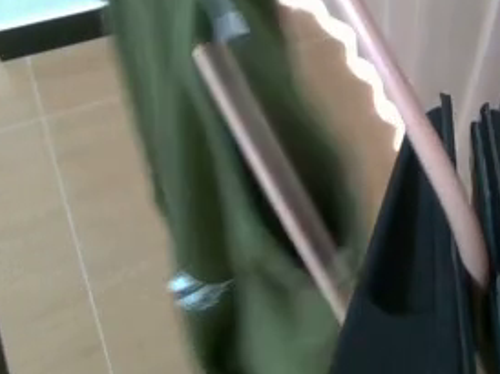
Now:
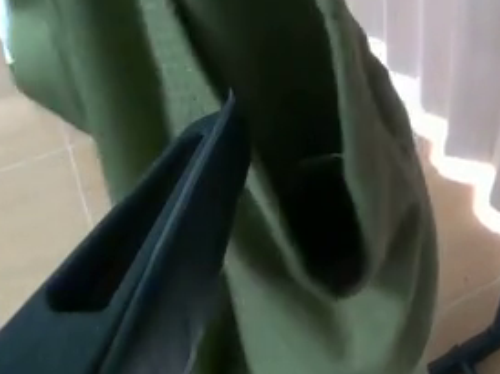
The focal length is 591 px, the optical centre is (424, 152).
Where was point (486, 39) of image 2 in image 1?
[446, 33]
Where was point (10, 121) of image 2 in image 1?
out of view
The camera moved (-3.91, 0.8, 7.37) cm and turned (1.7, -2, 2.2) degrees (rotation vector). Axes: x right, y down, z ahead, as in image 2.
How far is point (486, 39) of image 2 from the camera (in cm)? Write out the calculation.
Match in image 1: (446, 33)
Lens distortion: small
With the camera's turn undone = (446, 33) rotated by (-1.7, 2, -2.2) degrees = (462, 50)
Disparity in x = 462 − 486 = -24 px
Pixels from centre = 462 − 424 = 38 px
Depth = (focal length × move right − pixels from centre × move ahead) ÷ disparity = (591 × (-3.91) − 38 × 7.37) ÷ (-24) = (-2310.81 − 280.06) ÷ (-24) = -2590.87 ÷ (-24) = 108.0 cm
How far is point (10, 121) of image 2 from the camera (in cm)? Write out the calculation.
Match in image 1: out of view, so can't triangulate
Depth ≈ 140.9 cm
